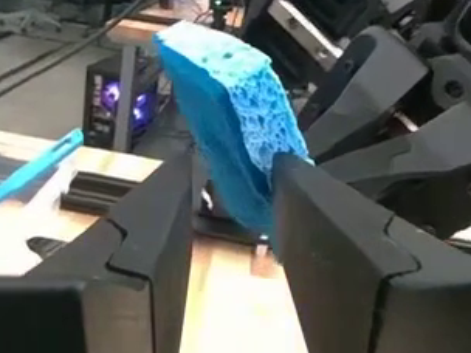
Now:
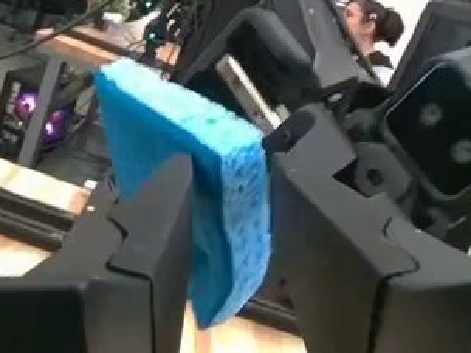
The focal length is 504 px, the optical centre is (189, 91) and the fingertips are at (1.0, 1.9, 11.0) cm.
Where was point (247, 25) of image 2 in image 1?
out of view
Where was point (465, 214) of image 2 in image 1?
out of view
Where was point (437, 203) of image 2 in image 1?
out of view
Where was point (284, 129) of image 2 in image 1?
[345, 59]
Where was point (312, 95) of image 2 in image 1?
[380, 22]
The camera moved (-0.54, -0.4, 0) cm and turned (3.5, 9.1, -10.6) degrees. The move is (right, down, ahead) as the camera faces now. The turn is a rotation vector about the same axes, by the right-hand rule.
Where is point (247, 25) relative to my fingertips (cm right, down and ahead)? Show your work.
In image 1: out of view, so can't triangulate
Depth ≈ 23.7 cm
Right of the camera = (x - centre x) × depth / focal length = (247 - 189) × 23.7 / 504 = 2.7 cm
Down from the camera = (y - centre y) × depth / focal length = (25 - 91) × 23.7 / 504 = -3.1 cm
Offset = (right, down, depth) - fingertips = (2.7, -3.1, 23.7) - (1.0, 1.9, 11.0) = (1.7, -5.0, 12.7) cm
Between the fingers? no
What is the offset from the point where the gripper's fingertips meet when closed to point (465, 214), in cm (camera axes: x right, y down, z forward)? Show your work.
In image 1: out of view, so can't triangulate
Depth ≈ 19.0 cm
Right of the camera = (x - centre x) × depth / focal length = (465 - 189) × 19.0 / 504 = 10.4 cm
Down from the camera = (y - centre y) × depth / focal length = (214 - 91) × 19.0 / 504 = 4.6 cm
Offset = (right, down, depth) - fingertips = (10.4, 4.6, 19.0) - (1.0, 1.9, 11.0) = (9.4, 2.7, 8.0) cm
Between the fingers? no
